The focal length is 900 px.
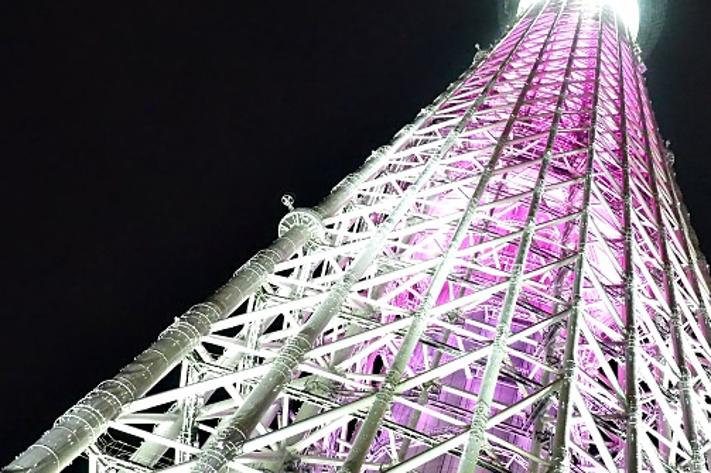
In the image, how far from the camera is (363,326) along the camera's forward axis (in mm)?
17648

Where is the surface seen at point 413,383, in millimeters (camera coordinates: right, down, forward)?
(839, 2109, 12844)

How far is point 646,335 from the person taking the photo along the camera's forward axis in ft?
63.3

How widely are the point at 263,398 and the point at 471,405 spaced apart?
23.9 ft

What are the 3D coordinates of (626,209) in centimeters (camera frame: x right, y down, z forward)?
(649, -64, 2103)

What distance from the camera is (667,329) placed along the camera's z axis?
18.8 m

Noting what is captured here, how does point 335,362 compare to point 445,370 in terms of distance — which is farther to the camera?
point 335,362

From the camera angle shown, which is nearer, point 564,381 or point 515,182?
point 564,381

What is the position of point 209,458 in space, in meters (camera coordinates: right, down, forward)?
(-1.71, 2.63, 10.83)

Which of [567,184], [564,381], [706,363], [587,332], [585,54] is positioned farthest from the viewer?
[585,54]

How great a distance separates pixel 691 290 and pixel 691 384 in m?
6.29

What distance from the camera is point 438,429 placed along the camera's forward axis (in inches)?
706

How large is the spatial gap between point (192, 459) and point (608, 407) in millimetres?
9595

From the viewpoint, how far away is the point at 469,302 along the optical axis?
15.8m

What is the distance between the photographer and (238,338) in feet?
51.6

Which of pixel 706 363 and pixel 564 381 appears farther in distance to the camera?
pixel 706 363

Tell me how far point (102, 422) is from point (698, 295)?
1575 centimetres

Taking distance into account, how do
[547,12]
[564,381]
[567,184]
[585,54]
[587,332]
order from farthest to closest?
[547,12] > [585,54] > [567,184] > [587,332] > [564,381]

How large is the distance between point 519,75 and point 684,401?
797 inches

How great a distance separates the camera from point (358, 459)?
11004mm

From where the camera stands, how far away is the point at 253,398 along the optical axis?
39.4ft

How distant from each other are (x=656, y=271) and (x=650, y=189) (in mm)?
4744

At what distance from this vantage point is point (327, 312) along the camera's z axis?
14.5 m
